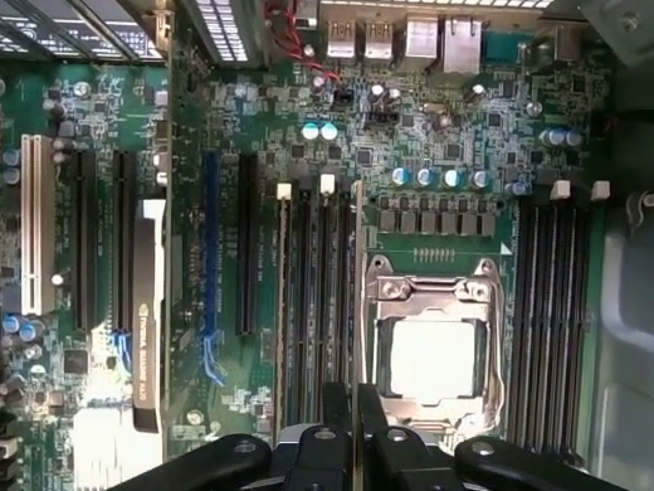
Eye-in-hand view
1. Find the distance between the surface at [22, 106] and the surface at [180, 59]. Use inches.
4.3 inches
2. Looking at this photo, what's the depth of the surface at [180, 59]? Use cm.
18.5 centimeters
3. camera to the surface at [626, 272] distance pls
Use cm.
25.2 centimeters
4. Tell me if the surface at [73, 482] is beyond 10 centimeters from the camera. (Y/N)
Y
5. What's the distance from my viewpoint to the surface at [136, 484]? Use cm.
8.5 centimeters
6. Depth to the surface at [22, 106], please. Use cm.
23.9 centimeters
